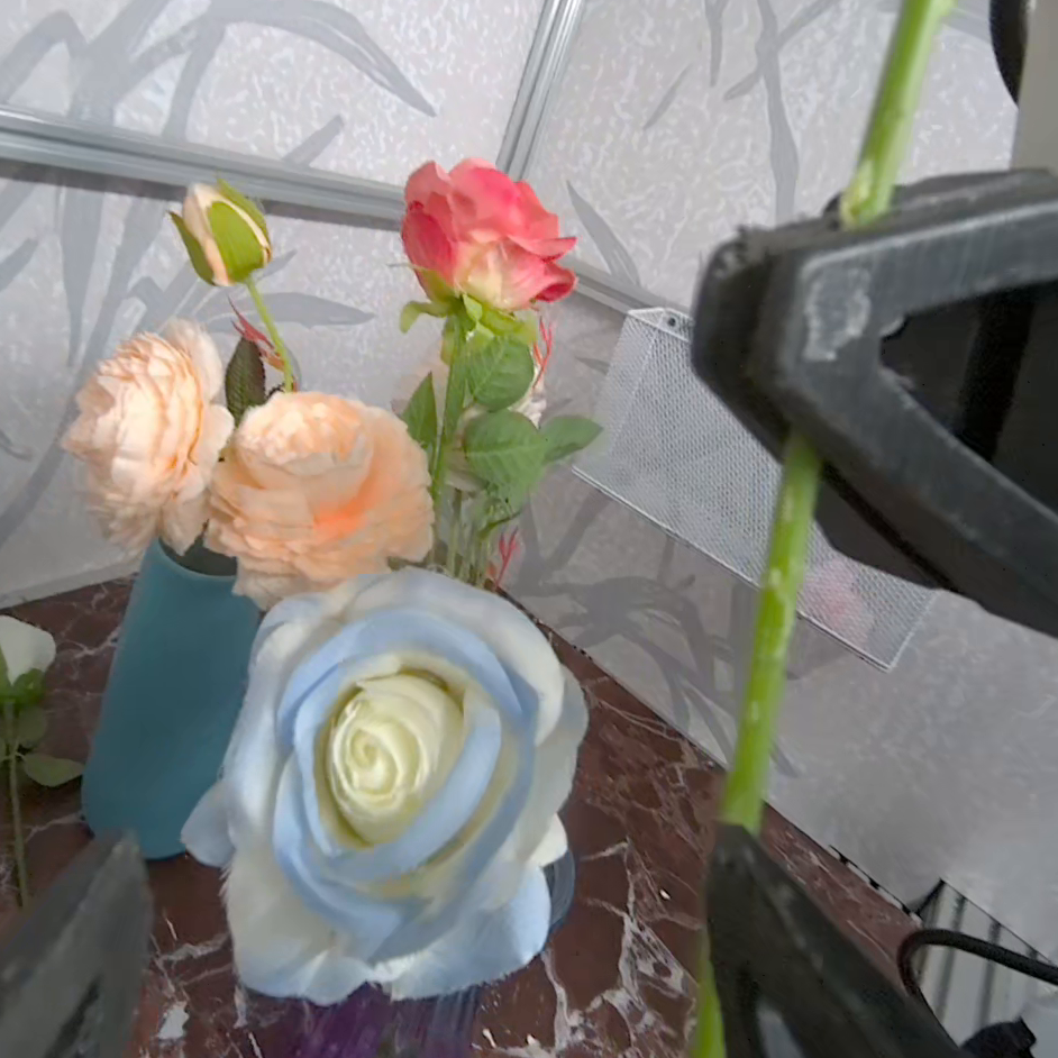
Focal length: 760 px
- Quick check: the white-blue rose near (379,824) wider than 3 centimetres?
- Yes.
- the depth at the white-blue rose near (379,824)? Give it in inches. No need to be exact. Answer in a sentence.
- The camera is separated from the white-blue rose near (379,824) by 6 inches.
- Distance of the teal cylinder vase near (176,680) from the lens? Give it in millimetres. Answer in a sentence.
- The camera is separated from the teal cylinder vase near (176,680) by 465 millimetres.
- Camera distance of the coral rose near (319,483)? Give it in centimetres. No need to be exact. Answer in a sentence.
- Relative to the camera, the coral rose near (319,483) sits at a depth of 24 centimetres.
